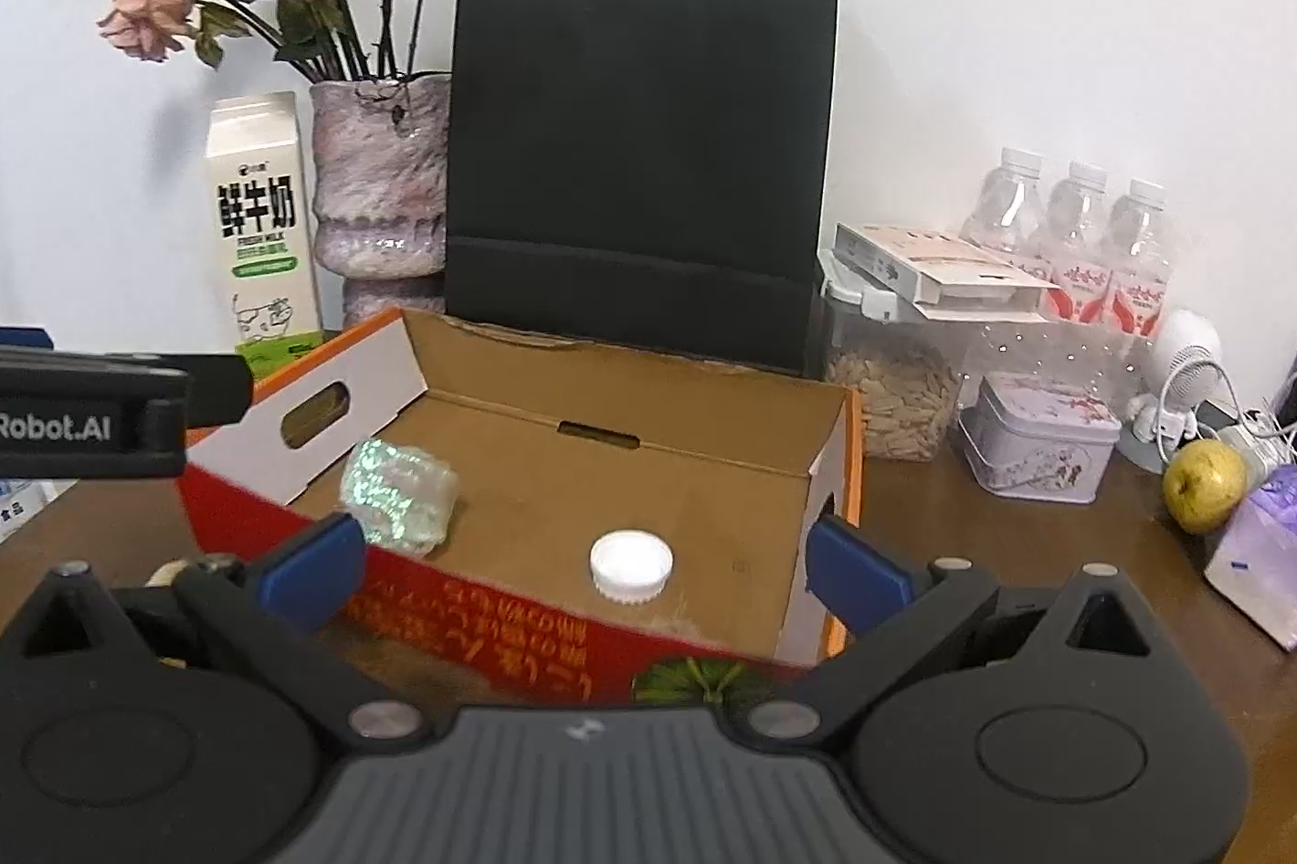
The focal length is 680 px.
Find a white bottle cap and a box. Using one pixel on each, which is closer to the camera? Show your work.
White bottle cap: pixel (628, 561), depth ≈ 32.4 cm
Box: pixel (567, 441), depth ≈ 46.0 cm
Compare the depths: 32.4 < 46.0
Closer to the camera: white bottle cap
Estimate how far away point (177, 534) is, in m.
0.344
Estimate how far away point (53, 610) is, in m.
0.063
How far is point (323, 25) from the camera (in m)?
0.408
